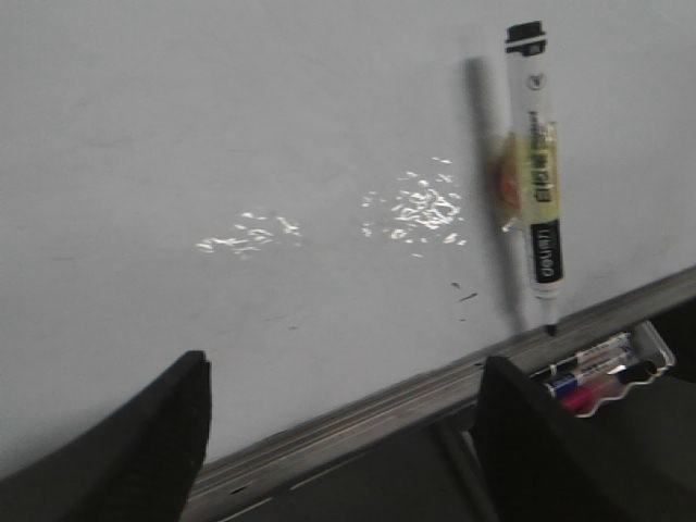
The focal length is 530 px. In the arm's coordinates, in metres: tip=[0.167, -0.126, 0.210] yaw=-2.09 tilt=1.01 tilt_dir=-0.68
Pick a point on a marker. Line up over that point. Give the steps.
Marker: at (525, 46)
Going straight down, the gripper lands at: (263, 495)
Gap right in the picture ~ 0.066 m
Gap up in the picture ~ 0.139 m
Picture right, in the arm's axes = (cos(yaw), sin(yaw)) = (cos(-2.09), sin(-2.09)) = (-0.496, -0.868)
Picture up, in the arm's axes = (-sin(yaw), cos(yaw)) = (0.868, -0.496)
Move = gap right * picture right + gap up * picture up = 0.066 * (-0.496, -0.868) + 0.139 * (0.868, -0.496) = (0.088, -0.126) m
Target = tip + move = (0.167, -0.126) + (0.088, -0.126) = (0.255, -0.252) m
Distance to move = sqrt(0.088**2 + (-0.126)**2) = 0.154 m
Lined up already (within 0.02 m)? 0.154 >= 0.02, so no
